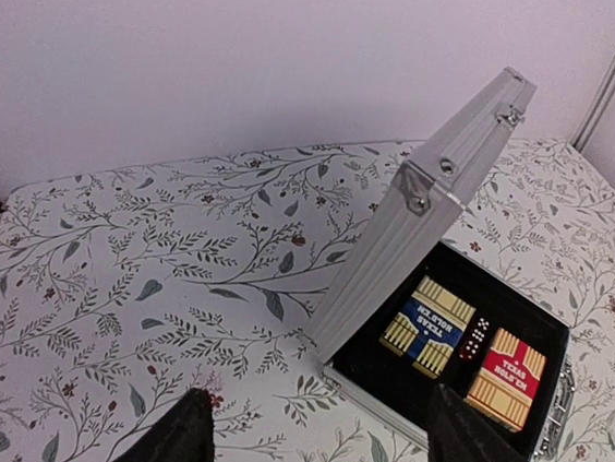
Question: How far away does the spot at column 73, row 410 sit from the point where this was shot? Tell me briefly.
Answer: Approximately 26.0 centimetres.

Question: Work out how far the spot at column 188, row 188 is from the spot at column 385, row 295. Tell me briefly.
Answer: roughly 34.2 centimetres

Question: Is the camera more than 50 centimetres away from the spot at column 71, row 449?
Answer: No.

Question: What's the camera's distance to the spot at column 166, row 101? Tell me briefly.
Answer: 42.6 centimetres from the camera.

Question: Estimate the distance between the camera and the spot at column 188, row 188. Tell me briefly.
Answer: About 46.0 centimetres.

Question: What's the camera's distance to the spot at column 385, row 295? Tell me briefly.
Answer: 19.4 centimetres.

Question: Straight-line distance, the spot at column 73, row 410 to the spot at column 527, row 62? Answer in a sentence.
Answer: They're about 80.0 centimetres apart.

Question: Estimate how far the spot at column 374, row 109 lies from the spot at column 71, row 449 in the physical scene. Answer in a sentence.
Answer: The distance is about 56.2 centimetres.

